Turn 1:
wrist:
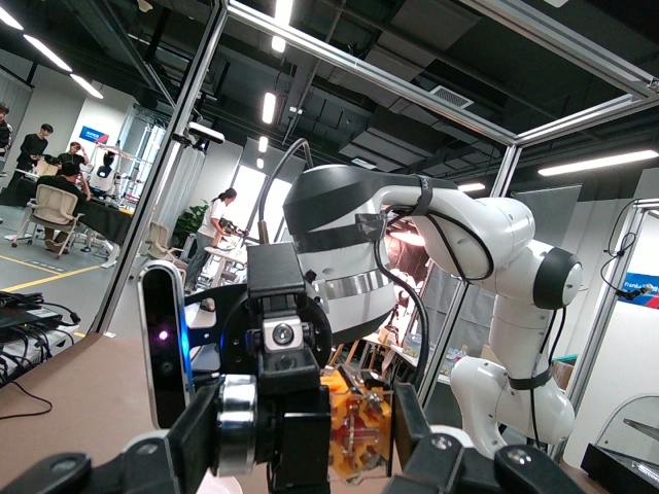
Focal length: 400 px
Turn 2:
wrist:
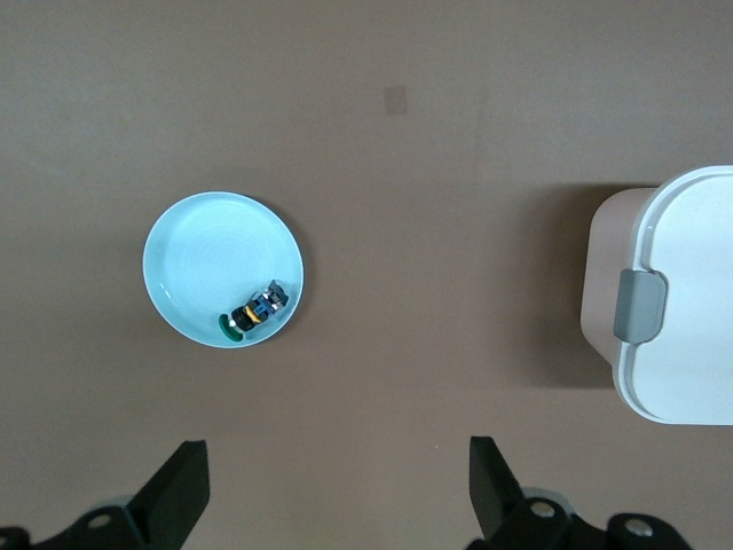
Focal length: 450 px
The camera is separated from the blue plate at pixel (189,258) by 0.525 metres.
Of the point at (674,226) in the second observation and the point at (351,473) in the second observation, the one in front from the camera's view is the point at (674,226) in the second observation.
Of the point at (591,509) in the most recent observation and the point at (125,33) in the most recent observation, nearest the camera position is the point at (125,33) in the most recent observation.
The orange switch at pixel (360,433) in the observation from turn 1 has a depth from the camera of 0.143 metres.
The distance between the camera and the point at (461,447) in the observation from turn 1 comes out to 0.111 metres.
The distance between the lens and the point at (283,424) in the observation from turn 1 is 0.137 metres.
